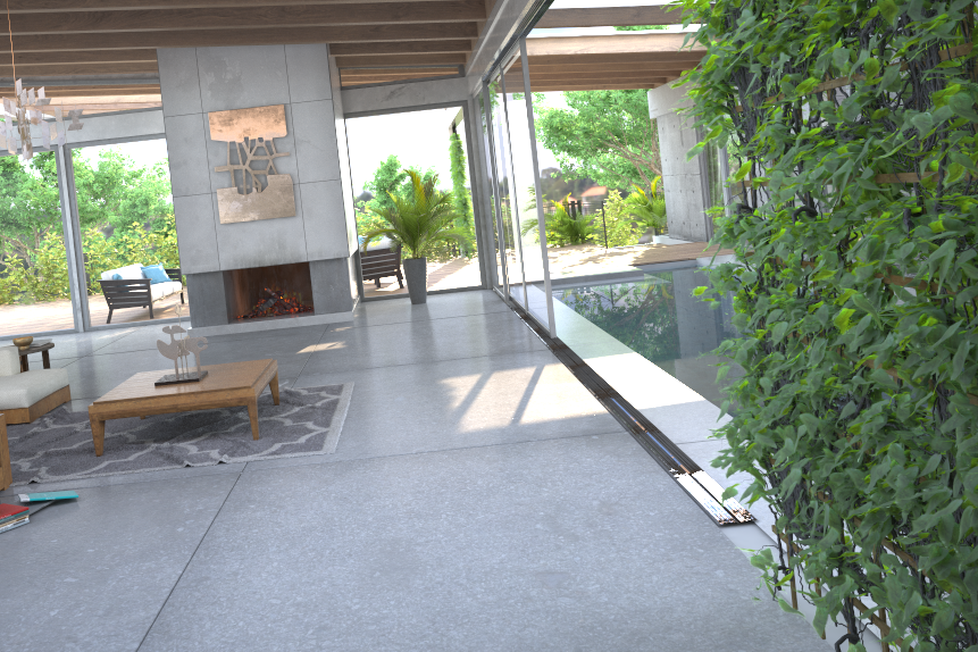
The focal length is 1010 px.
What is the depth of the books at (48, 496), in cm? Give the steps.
Edges: (18, 499), (78, 494)
Actual span: about 31.7 cm
Span in pixels = sqrt((78 - 18)^2 + (499 - 494)^2) = 60 px
Distance = focal length * actual span / span in pixels = 1010 * 31.7 / 60 = 533.6 cm
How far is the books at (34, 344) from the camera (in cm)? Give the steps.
Edges: (17, 346), (53, 342)
Actual span: about 33.2 cm
Span in pixels = sqrt((53 - 17)^2 + (346 - 342)^2) = 36 px
Distance = focal length * actual span / span in pixels = 1010 * 33.2 / 36 = 931.4 cm
